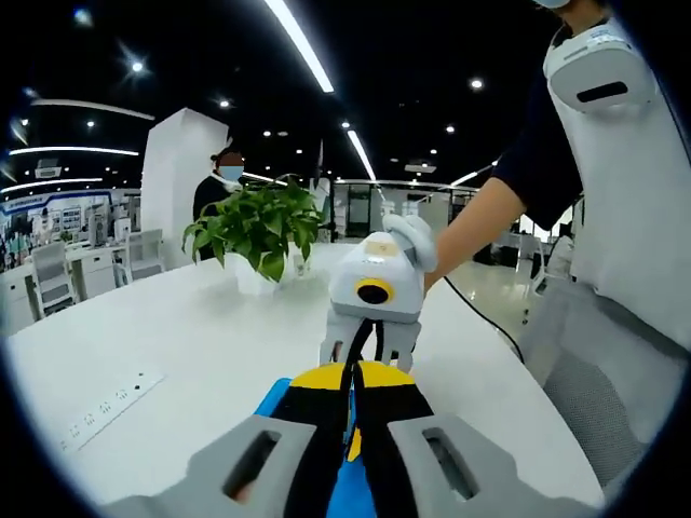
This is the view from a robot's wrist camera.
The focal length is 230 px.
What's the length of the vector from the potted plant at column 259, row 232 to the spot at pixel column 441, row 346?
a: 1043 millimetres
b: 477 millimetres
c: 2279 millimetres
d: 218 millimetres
b
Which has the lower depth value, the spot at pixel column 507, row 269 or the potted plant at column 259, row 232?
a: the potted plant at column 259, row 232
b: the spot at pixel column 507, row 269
a
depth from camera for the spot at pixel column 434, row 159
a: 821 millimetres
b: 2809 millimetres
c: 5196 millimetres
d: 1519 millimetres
c
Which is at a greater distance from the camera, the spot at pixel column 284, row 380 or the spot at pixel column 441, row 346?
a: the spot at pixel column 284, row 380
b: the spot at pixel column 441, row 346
b
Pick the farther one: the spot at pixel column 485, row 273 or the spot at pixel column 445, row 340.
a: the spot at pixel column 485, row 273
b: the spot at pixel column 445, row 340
a
